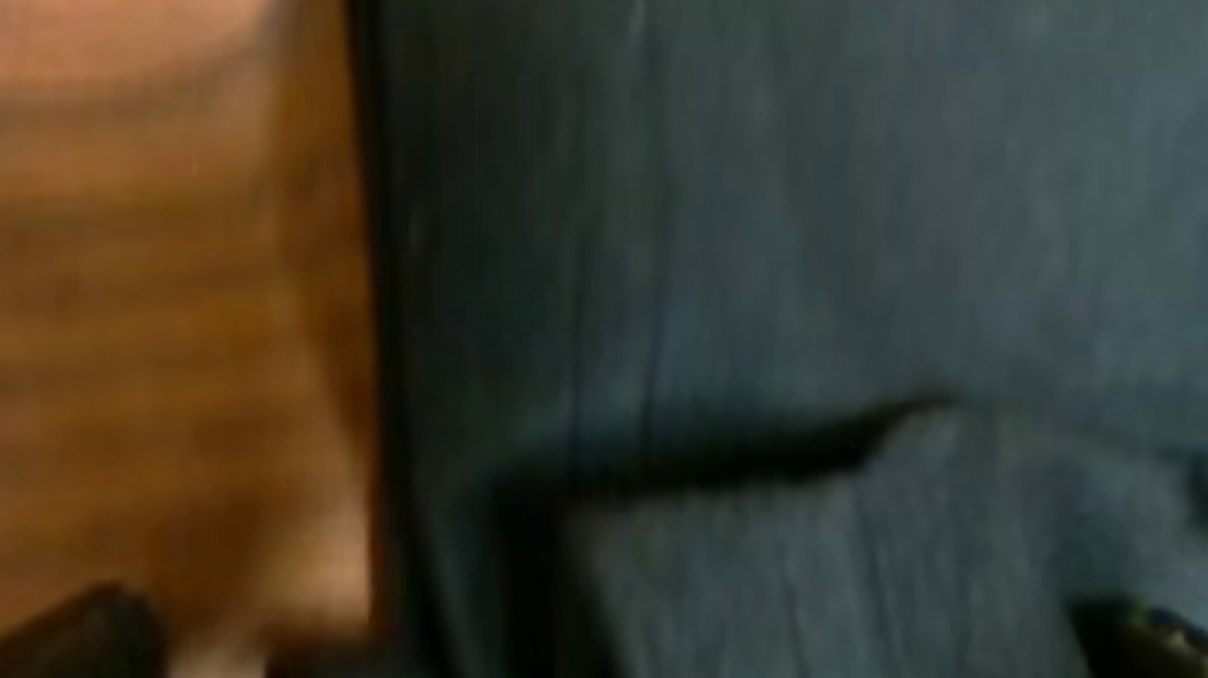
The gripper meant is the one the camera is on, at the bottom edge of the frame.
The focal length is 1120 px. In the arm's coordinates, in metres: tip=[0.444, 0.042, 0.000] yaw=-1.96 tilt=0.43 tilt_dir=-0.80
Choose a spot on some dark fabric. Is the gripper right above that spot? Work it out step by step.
Dark fabric: at (1147, 118)
Where the gripper would land: (623, 649)
Gap right in the picture ≈ 0.052 m
Gap up in the picture ≈ 0.046 m
Picture right, in the arm's axes = (cos(yaw), sin(yaw)) = (cos(-1.96), sin(-1.96)) = (-0.379, -0.925)
Picture up, in the arm's axes = (-sin(yaw), cos(yaw)) = (0.925, -0.379)
Move = gap right * picture right + gap up * picture up = 0.052 * (-0.379, -0.925) + 0.046 * (0.925, -0.379) = (0.023, -0.066) m
New position = tip + move = (0.444, 0.042) + (0.023, -0.066) = (0.467, -0.024) m
Distance to move = sqrt(0.023^2 + (-0.066)^2) = 0.070 m
Lined up (within 0.02 m)? 0.070 >= 0.02, so no
